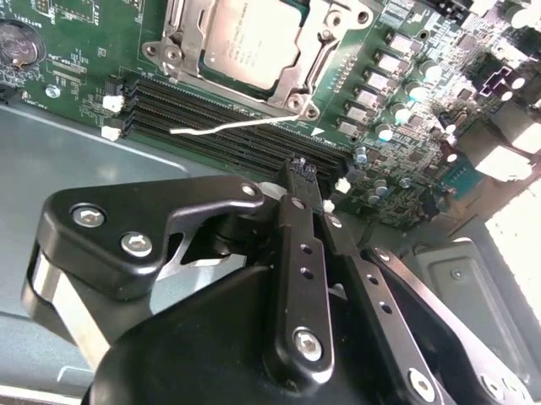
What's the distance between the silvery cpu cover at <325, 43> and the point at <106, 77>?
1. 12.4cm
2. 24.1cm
1
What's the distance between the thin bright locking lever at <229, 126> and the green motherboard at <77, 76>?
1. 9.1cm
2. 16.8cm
1
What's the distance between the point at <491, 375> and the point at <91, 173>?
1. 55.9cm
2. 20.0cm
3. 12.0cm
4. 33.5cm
2
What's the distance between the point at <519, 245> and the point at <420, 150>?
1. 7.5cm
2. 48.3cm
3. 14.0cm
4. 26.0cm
1
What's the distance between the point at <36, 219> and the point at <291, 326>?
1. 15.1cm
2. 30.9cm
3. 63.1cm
1
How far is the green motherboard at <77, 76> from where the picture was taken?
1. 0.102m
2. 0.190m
2
